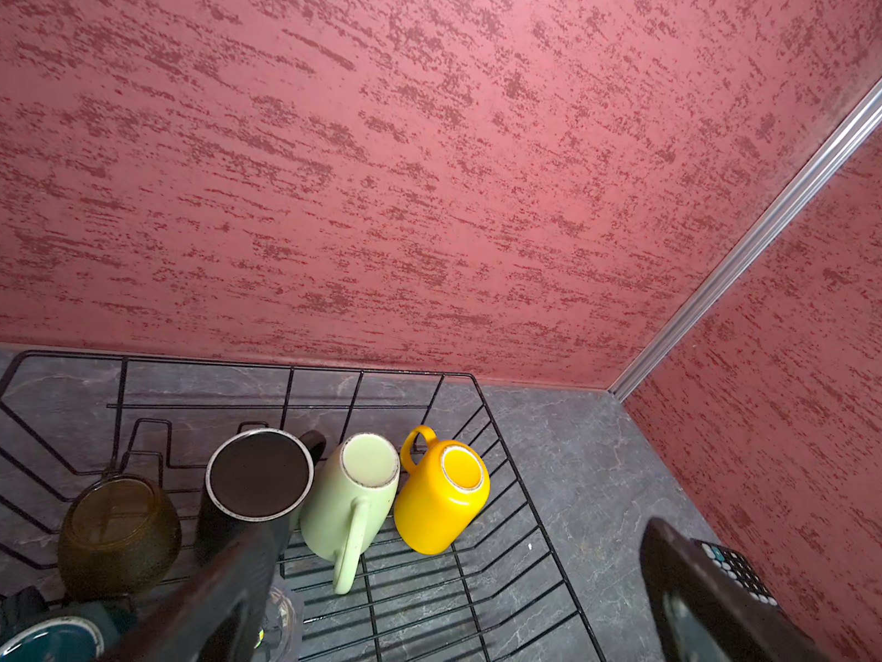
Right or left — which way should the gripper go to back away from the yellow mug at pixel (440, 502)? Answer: Right
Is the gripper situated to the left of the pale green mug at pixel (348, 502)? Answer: Nope
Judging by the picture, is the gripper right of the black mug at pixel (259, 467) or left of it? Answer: Right
